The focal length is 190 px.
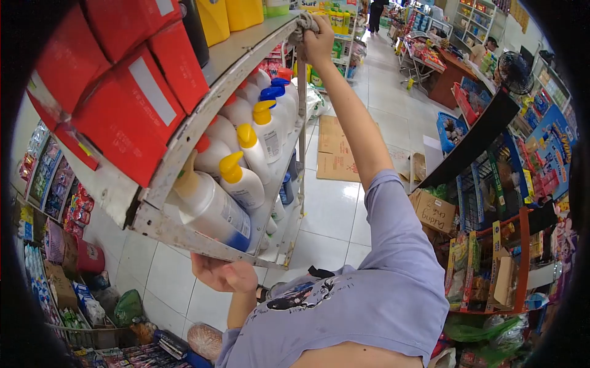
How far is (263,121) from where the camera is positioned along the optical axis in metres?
0.329

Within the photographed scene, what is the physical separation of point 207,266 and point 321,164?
1.436 metres

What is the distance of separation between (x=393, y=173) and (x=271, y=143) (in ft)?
0.810

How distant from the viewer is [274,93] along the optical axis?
0.330 m

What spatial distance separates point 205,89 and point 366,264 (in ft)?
0.972

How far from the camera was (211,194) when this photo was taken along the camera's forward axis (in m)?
0.211

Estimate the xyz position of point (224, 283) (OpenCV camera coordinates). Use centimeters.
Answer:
(-9.0, 11.9, 19.8)

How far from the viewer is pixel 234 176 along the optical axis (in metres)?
0.271

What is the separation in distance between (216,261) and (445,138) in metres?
1.259

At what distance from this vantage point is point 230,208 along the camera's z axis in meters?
0.260

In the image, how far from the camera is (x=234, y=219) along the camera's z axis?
27.7 centimetres

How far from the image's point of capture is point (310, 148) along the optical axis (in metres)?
1.658

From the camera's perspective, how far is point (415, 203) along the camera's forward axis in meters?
1.067

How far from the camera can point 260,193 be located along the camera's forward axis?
0.362m

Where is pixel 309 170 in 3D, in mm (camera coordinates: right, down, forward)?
(98, -138, 1585)

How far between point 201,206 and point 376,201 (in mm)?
226

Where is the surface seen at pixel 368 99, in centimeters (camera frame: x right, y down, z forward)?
(83.5, -103.3, 194.3)
